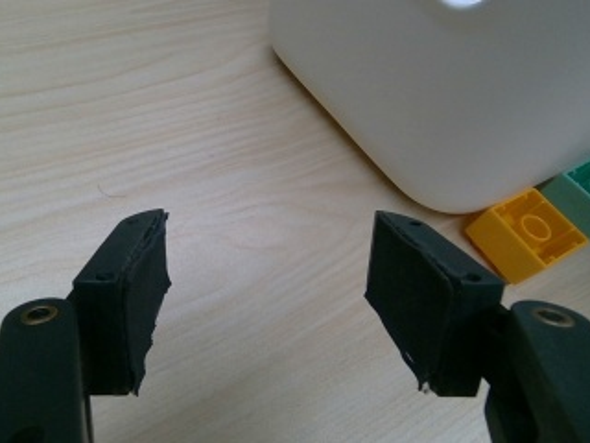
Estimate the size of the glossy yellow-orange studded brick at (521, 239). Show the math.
Real span ≈ 3.7 cm
Edges: (494, 264), (556, 209)
Apparent span = √((556 − 494)² + (264 − 209)²) = 83 px
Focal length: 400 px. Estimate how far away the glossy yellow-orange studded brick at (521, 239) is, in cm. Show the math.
Distance = focal length × real span ÷ apparent span = 400 × 3.7 ÷ 83 = 17.8 cm
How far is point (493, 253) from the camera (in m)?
0.178
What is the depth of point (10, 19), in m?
0.236
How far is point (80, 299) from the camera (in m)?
0.070
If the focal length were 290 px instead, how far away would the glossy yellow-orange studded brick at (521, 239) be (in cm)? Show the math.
Distance = focal length × real span ÷ apparent span = 290 × 3.7 ÷ 83 = 12.9 cm
